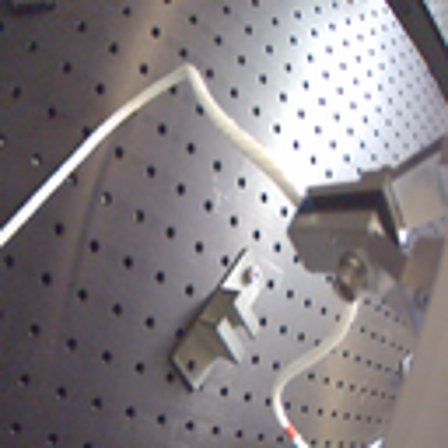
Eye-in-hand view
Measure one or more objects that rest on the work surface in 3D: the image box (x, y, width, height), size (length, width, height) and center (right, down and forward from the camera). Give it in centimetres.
metal bracket: [172, 248, 90, 140]; [8.7, 3.2, 2.8]; [0.4, 5.3, 26.1] cm

